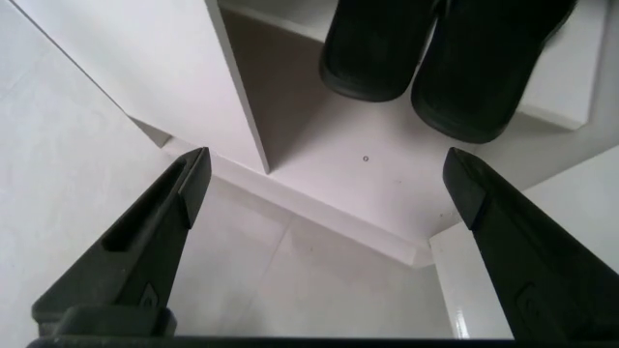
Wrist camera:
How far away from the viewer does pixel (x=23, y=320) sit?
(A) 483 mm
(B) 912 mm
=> (A) 483 mm
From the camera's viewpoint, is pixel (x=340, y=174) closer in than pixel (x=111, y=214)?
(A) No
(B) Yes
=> (B) Yes
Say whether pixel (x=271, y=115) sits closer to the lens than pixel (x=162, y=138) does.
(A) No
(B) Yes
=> (B) Yes
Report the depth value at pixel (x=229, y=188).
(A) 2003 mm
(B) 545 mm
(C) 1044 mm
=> (B) 545 mm
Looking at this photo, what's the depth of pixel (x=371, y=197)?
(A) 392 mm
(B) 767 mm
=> (A) 392 mm
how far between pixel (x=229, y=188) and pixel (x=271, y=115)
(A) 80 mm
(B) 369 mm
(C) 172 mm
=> (C) 172 mm
